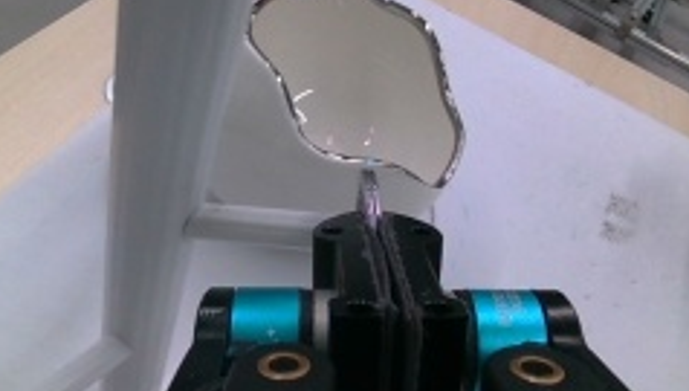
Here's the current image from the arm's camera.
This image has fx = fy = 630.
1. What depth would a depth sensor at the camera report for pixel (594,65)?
It's roughly 593 mm from the lens.
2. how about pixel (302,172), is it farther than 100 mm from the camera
Yes
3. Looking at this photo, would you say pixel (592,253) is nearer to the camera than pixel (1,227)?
No
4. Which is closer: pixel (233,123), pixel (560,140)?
Pixel (233,123) is closest.
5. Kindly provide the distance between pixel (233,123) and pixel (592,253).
Approximately 253 mm.
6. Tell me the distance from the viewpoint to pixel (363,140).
Approximately 344 mm.
